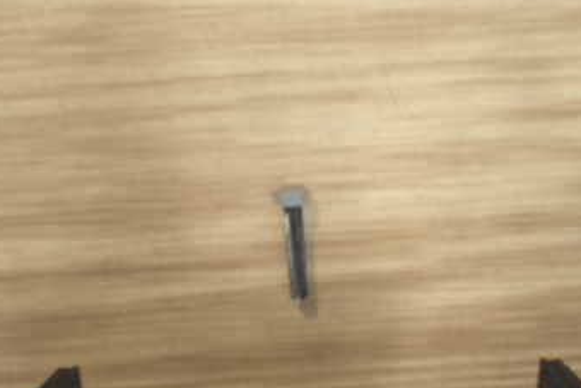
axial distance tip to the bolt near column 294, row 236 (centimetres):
10.9
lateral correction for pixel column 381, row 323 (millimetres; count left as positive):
-32
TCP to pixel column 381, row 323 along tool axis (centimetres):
11.9
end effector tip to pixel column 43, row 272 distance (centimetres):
16.5
